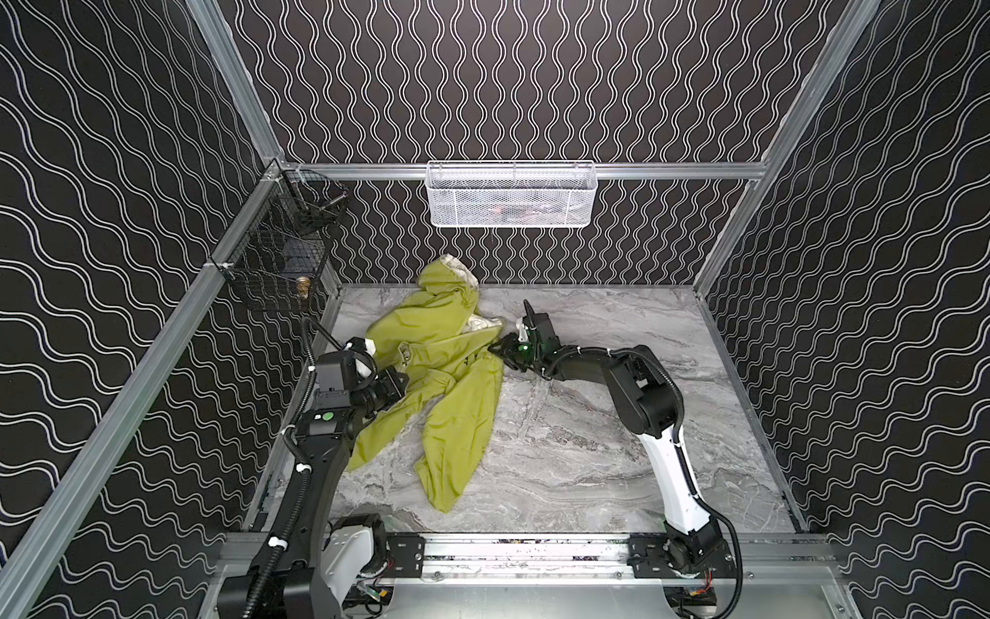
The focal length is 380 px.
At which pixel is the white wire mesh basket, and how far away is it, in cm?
(558, 199), 96.0 cm
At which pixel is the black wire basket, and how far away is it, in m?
(276, 253), 0.949 m
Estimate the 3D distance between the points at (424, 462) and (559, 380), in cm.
34.0
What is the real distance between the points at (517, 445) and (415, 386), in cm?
29.4
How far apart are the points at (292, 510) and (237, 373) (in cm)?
48.4
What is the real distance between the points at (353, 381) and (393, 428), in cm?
32.1
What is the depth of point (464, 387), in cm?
95.4
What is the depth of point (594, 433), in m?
0.923
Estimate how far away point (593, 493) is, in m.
0.840
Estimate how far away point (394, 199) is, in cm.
103.9
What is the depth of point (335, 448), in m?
0.531
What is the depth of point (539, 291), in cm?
121.3
